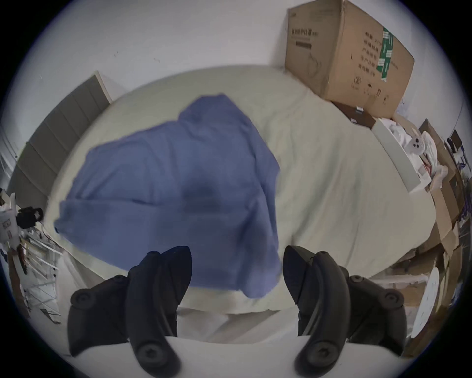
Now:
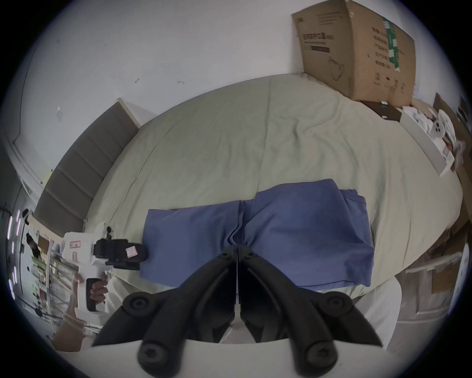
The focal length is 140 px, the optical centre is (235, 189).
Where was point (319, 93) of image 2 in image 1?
[286, 86]
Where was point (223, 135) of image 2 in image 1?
[170, 117]
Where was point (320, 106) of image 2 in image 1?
[279, 97]
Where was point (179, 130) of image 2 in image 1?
[138, 108]
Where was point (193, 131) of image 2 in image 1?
[149, 111]
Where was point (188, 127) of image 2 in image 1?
[147, 106]
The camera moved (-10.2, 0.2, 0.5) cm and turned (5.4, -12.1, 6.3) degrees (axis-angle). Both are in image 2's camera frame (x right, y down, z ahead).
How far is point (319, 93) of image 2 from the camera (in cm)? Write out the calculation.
Same point in image 1: (286, 86)
Lens distortion: too large to triangulate
Depth by eye ≈ 45.2 cm
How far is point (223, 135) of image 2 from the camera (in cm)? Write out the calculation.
Same point in image 1: (170, 117)
Lens distortion: too large to triangulate
Depth by eye ≈ 41.6 cm
